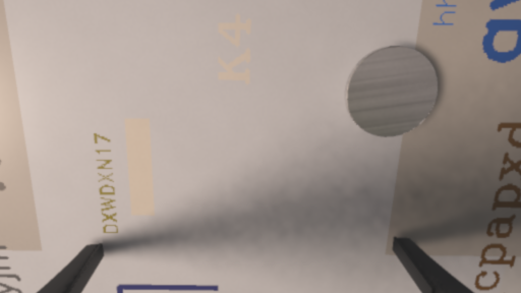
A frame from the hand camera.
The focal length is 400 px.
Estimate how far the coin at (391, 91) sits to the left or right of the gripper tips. 3.4 centimeters to the right
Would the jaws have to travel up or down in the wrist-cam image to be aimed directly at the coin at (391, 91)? Up
